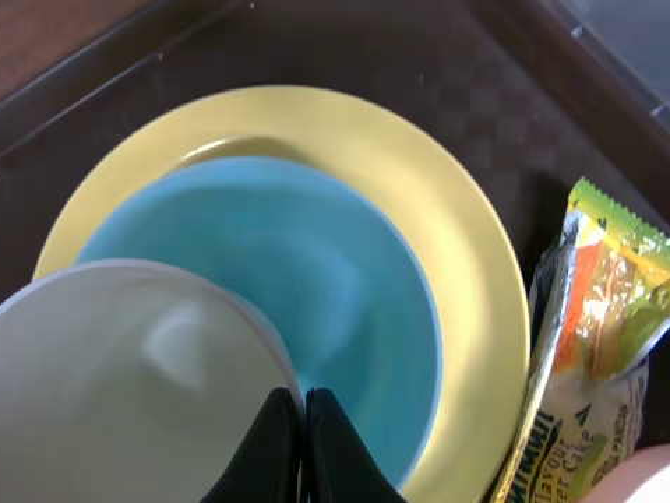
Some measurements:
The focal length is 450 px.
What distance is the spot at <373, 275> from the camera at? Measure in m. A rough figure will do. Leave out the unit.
0.15
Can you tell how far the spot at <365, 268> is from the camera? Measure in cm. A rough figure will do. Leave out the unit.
15
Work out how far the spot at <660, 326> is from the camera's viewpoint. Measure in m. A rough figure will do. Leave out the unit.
0.16
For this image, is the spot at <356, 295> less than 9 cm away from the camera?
No
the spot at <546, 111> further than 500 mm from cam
No
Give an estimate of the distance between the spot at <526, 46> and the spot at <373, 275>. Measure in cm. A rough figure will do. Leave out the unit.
13
